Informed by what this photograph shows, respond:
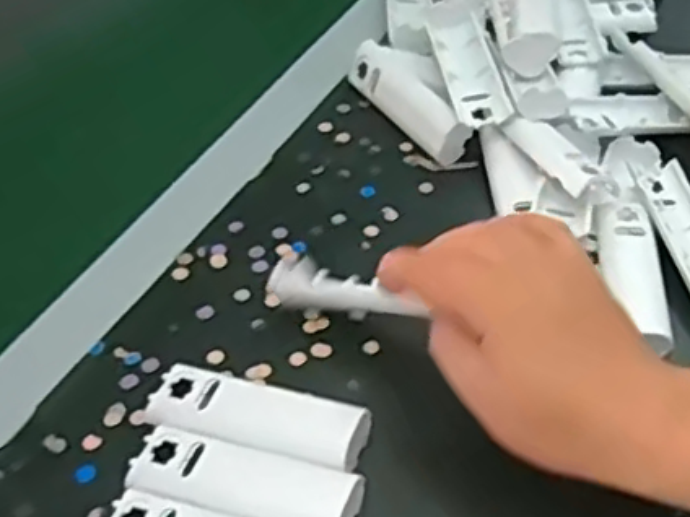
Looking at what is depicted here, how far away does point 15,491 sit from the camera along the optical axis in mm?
438

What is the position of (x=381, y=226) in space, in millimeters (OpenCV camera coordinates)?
(23, -19, 538)

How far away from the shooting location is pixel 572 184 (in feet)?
1.654

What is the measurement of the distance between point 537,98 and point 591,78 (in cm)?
7.2

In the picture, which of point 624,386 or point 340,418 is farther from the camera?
point 340,418

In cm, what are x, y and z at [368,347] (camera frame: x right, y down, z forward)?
(1.3, 4.6, 47.8)

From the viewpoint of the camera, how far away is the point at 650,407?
1.155 feet

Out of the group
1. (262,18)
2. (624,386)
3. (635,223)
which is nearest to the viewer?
(624,386)

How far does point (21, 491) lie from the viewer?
43.7cm

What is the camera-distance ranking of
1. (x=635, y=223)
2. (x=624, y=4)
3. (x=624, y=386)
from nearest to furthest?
(x=624, y=386)
(x=635, y=223)
(x=624, y=4)

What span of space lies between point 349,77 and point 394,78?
1.63 inches

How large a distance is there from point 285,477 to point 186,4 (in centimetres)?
51.0

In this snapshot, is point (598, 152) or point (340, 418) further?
point (598, 152)

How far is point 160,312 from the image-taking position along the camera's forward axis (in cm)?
50.5

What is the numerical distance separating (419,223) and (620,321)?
0.177 m

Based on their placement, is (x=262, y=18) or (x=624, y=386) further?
(x=262, y=18)

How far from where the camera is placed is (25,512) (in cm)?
43.1

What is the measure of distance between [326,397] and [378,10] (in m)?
0.345

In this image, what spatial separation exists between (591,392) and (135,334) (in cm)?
24.9

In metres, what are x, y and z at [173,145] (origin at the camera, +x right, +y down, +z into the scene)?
(-0.146, -0.099, 0.826)

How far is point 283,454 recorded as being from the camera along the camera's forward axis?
0.421 metres

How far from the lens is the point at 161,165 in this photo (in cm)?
82.9

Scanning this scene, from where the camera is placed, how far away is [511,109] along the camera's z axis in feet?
1.785
